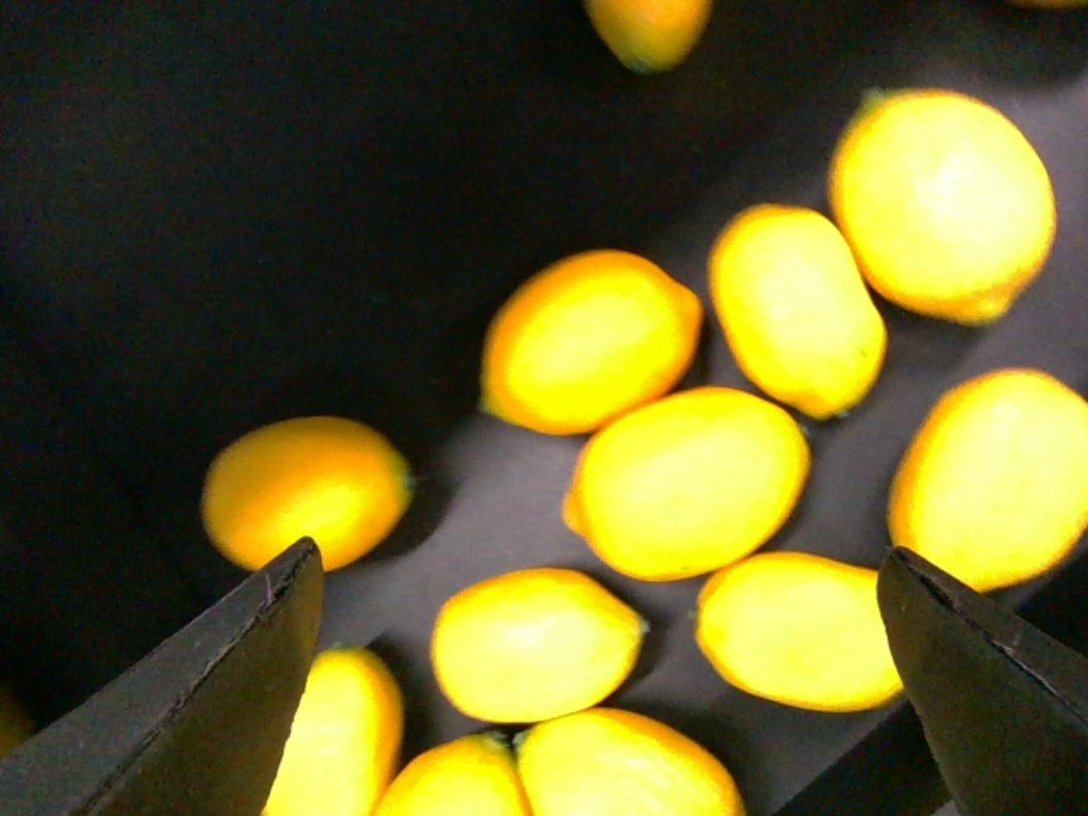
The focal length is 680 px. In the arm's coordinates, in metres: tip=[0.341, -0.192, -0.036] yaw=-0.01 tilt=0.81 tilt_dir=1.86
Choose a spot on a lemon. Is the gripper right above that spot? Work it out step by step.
Lemon: pixel (595, 335)
Where the gripper would land: (685, 578)
Gap right in the image ≈ -0.025 m
Gap up in the image ≈ 0.080 m
Image right, in the arm's axes = (cos(yaw), sin(yaw)) = (cos(-0.01), sin(-0.01)) = (1.000, -0.010)
Image up, in the arm's axes = (-sin(yaw), cos(yaw)) = (0.010, 1.000)
Move = gap right × image right + gap up × image up = -0.025 × (1.000, -0.010) + 0.080 × (0.010, 1.000) = (-0.024, 0.080) m
Target = tip + move = (0.341, -0.192) + (-0.024, 0.080) = (0.317, -0.112) m
Distance to move = √((-0.024)² + 0.080²) = 0.084 m
Lined up (within 0.02 m)? 0.084 ≥ 0.02, so no
